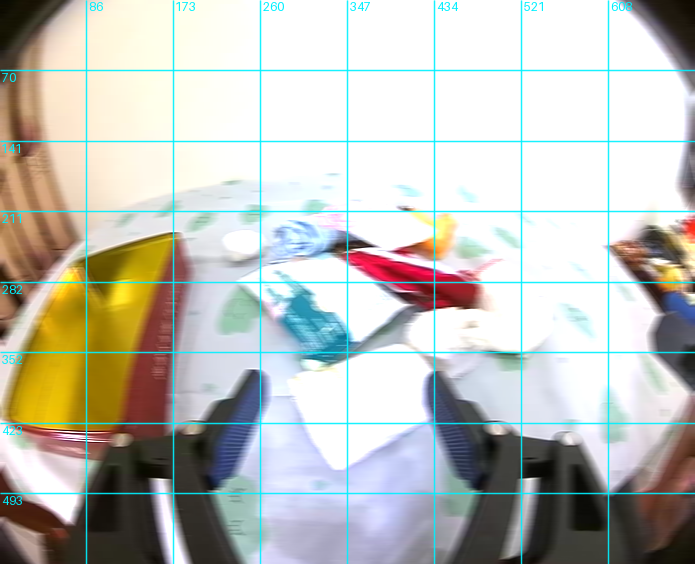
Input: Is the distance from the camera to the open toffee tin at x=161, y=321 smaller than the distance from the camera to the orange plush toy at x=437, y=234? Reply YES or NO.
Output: YES
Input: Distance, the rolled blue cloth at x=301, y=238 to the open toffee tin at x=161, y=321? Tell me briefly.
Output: Around 15.5cm.
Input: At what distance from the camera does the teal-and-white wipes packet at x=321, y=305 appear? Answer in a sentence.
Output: The depth is 20.8cm.
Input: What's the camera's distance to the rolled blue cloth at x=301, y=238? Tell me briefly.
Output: 26.4cm from the camera.
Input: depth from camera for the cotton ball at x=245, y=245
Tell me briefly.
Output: 28.4cm or so.
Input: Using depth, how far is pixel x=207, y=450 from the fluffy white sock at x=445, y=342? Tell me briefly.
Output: Roughly 15.6cm.
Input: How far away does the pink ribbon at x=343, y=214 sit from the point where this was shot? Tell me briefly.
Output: Looks like 28.4cm.
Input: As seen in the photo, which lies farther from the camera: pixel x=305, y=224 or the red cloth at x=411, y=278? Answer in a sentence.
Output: It's pixel x=305, y=224.
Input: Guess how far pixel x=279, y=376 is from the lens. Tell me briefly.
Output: About 18.8cm.
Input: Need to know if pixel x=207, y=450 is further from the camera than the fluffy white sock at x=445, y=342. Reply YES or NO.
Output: NO
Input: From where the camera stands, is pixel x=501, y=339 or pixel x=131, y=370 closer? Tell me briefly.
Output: pixel x=131, y=370
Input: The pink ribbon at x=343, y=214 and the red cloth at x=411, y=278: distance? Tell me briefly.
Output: About 11.0cm, straight-line.
